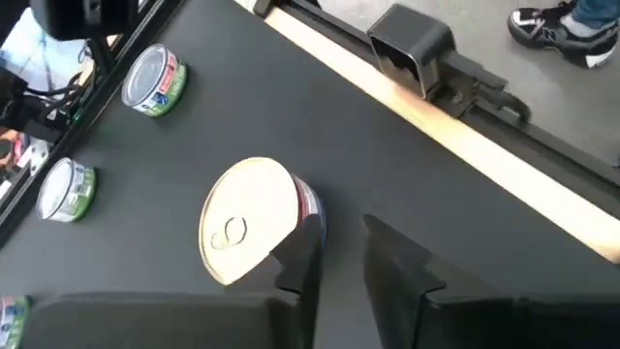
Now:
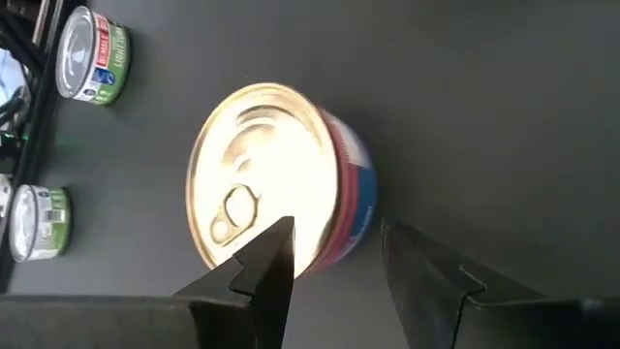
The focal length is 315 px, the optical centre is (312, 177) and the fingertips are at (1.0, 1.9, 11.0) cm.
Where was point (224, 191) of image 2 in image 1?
[227, 217]
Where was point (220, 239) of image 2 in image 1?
[216, 246]
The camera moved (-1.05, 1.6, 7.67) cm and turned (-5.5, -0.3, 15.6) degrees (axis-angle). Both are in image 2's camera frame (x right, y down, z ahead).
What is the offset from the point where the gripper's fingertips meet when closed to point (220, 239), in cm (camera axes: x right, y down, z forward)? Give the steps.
In image 1: (216, 246)
Lens distortion: small
With the camera's turn undone = (216, 246) rotated by (5.5, 0.3, -15.6) degrees = (237, 238)
Disparity in x = 237 - 220 = 17 px
Pixels from centre = 237 - 312 = -75 px
Depth = (focal length * move right - pixels from centre * move ahead) / disparity = (315 * (-1.05) - (-75) * 7.67) / 17 = (-330.75 - (-575.25)) / 17 = 244.5 / 17 = 14.4 cm
Right of the camera = (x - centre x) * depth / focal length = (220 - 312) * 14.4 / 315 = -4.2 cm
Down from the camera = (y - centre y) * depth / focal length = (239 - 177) * 14.4 / 315 = 2.8 cm
From the fingertips = (right, down, depth) - fingertips = (-4.2, 2.8, 14.4) - (1.0, 1.9, 11.0) = (-5.2, 0.9, 3.4) cm
Between the fingers? no
